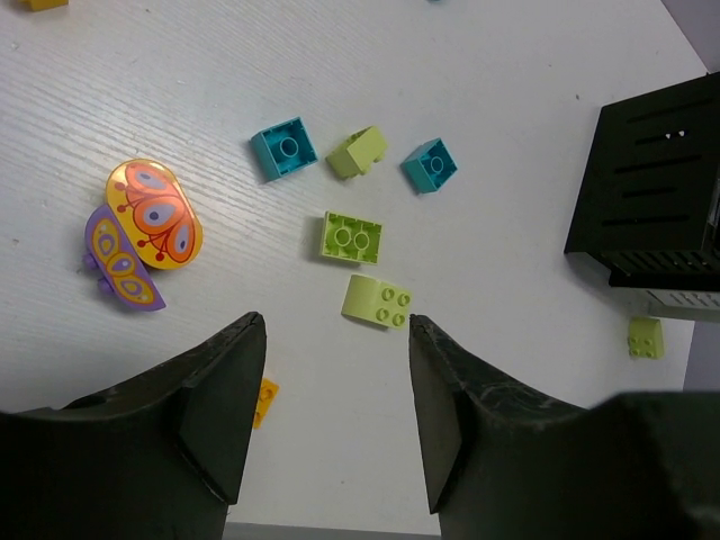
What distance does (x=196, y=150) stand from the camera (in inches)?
11.16

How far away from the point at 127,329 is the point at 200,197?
0.093 meters

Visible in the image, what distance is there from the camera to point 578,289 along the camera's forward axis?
1.648 feet

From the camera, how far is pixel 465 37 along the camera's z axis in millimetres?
402

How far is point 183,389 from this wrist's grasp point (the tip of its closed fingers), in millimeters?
72

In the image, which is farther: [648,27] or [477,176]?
[648,27]

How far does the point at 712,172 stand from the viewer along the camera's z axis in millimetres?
392

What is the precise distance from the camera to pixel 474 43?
407 mm

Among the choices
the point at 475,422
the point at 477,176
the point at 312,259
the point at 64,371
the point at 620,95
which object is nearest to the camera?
the point at 475,422

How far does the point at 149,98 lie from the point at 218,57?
0.055 meters

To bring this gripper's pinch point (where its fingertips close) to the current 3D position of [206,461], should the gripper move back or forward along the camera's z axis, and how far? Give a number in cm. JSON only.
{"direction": "back", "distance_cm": 5.9}

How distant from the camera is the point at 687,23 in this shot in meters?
0.606

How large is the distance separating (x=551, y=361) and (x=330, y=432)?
27.5cm

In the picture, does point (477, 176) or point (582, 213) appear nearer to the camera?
point (477, 176)

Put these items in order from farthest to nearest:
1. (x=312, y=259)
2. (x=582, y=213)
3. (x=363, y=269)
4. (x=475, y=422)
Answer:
(x=582, y=213) → (x=363, y=269) → (x=312, y=259) → (x=475, y=422)

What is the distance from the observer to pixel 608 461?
1.48 inches

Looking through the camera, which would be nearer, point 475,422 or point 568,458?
point 568,458

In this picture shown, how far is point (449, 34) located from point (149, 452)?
1.386ft

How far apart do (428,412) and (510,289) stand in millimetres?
362

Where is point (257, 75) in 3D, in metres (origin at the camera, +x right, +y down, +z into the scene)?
(-0.065, -0.137, 0.303)

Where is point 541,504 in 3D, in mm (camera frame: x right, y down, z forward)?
(22, 27, 51)

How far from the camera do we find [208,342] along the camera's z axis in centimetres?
11.4

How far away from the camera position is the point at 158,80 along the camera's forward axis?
27.1 cm

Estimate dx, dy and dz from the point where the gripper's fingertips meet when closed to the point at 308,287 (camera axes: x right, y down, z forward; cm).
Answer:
(-2.6, -0.7, 17.8)

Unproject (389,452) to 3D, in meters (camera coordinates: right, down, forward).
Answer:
(0.032, 0.150, 0.370)

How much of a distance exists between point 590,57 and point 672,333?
1.308 ft

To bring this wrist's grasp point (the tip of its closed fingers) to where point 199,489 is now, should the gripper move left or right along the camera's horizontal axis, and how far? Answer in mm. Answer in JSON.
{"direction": "left", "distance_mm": 25}
